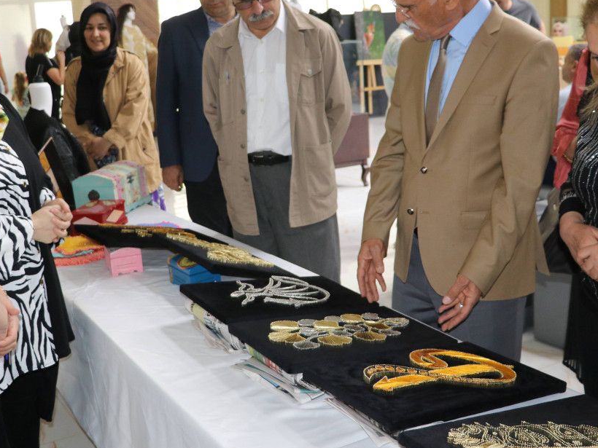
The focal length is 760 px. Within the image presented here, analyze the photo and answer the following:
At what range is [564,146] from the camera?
7.52 feet

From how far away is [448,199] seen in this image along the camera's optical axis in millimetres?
1792

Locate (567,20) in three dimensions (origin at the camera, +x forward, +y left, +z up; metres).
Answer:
(20.70, -7.20, 5.47)

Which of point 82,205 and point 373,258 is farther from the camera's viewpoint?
point 82,205

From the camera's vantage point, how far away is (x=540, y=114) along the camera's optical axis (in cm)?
167

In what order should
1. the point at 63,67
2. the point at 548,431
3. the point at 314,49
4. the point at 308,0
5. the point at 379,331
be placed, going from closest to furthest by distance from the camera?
1. the point at 548,431
2. the point at 379,331
3. the point at 314,49
4. the point at 63,67
5. the point at 308,0

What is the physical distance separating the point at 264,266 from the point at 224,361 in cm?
45

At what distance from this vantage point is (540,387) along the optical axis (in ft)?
4.09

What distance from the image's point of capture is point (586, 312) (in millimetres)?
1603

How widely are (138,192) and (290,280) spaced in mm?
1283

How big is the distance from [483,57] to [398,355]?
0.74 metres

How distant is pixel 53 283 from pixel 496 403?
118 centimetres

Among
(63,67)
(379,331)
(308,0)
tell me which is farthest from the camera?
(308,0)

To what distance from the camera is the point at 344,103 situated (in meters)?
2.75

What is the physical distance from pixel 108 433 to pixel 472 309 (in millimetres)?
930

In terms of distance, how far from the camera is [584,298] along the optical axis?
1618 millimetres

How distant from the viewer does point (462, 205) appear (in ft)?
5.85

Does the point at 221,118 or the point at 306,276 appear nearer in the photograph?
the point at 306,276

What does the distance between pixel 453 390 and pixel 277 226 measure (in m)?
1.55

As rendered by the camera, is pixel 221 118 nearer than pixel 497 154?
No

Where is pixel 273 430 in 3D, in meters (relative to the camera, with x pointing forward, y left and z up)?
(1.28, 0.04, -0.35)

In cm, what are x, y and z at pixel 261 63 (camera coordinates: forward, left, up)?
(267, 13, 56)

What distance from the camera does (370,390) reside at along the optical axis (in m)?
1.24
